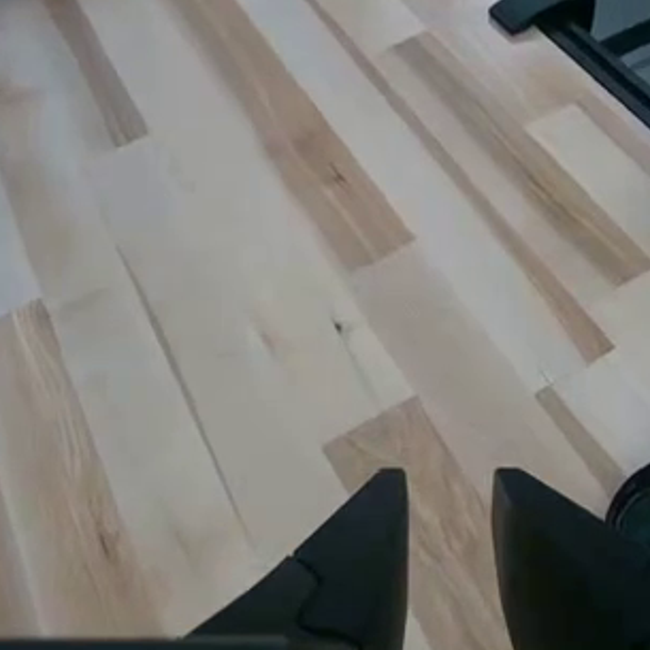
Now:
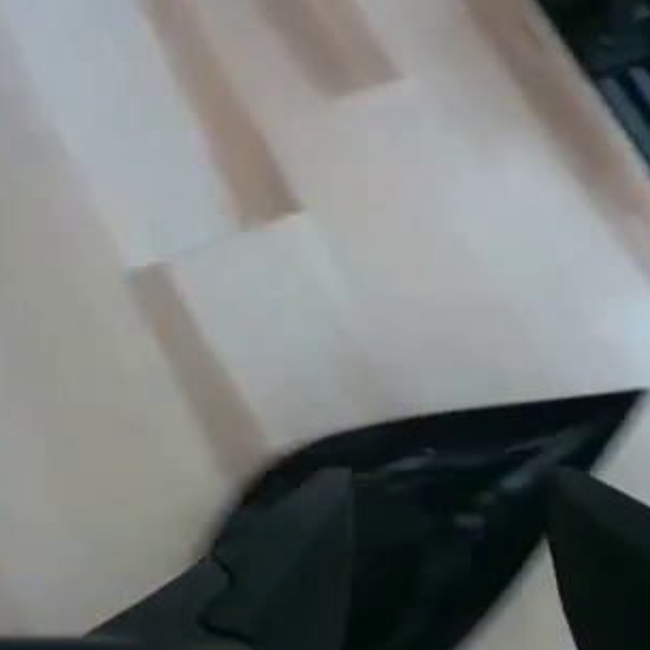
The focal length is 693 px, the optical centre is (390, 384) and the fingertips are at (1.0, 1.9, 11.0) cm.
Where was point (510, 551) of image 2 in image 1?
out of view
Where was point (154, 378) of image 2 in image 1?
[559, 445]
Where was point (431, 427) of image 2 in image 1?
out of view
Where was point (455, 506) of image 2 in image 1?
out of view
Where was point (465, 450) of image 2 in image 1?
out of view
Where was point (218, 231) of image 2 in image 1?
[574, 366]
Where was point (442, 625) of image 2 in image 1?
out of view
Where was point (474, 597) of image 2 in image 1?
out of view
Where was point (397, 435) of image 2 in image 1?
out of view
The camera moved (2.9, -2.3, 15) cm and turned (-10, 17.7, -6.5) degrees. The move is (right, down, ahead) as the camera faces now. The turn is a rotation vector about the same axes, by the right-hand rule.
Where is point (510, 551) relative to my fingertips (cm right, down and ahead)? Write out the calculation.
Match in image 1: out of view, so can't triangulate
Depth by eye: about 13.7 cm
Right of the camera = (x - centre x) * depth / focal length = (510 - 390) * 13.7 / 693 = 2.4 cm
Down from the camera = (y - centre y) * depth / focal length = (551 - 384) * 13.7 / 693 = 3.3 cm
Offset = (right, down, depth) - fingertips = (2.4, 3.3, 13.7) - (1.0, 1.9, 11.0) = (1.4, 1.4, 2.7) cm
Between the fingers? no
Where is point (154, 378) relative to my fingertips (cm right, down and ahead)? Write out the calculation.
Match in image 1: (559, 445)
Lens distortion: small
Corrected for the turn = (559, 445) rotated by (10, -17.7, 6.5) degrees = (341, 329)
Shift in x = 341 - 154 = 187 px
Pixels from centre = 341 - 390 = -49 px
Depth = (focal length * move right - pixels from centre * move ahead) / shift = (693 * 2.9 - (-49) * 15) / 187 = (2009.7 - (-735)) / 187 = 2744.7 / 187 = 14.7 cm
Right of the camera = (x - centre x) * depth / focal length = (154 - 390) * 14.7 / 693 = -5.0 cm
Down from the camera = (y - centre y) * depth / focal length = (378 - 384) * 14.7 / 693 = -0.1 cm
Offset = (right, down, depth) - fingertips = (-5.0, -0.1, 14.7) - (1.0, 1.9, 11.0) = (-6.0, -2.0, 3.7) cm
Between the fingers? no
